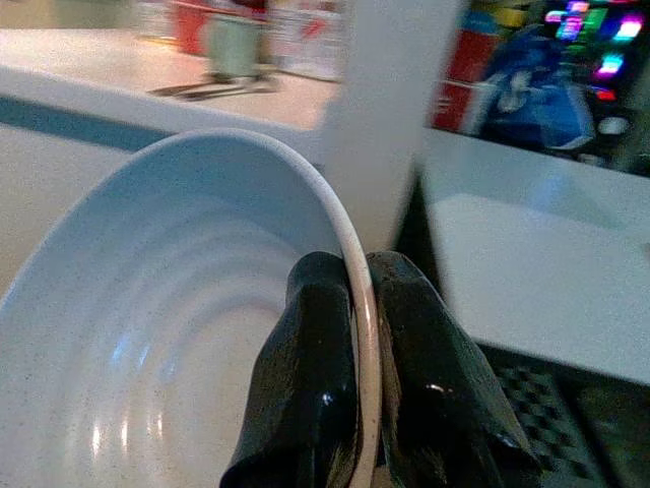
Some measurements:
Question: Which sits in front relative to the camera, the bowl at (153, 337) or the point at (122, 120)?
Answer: bowl at (153, 337)

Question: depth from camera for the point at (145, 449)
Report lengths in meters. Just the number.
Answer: 0.144

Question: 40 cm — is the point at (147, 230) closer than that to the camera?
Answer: yes

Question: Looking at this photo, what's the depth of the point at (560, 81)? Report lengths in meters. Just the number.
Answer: 1.007

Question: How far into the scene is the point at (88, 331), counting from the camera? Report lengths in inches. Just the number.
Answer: 6.3

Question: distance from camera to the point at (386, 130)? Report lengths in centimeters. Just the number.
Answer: 39.6

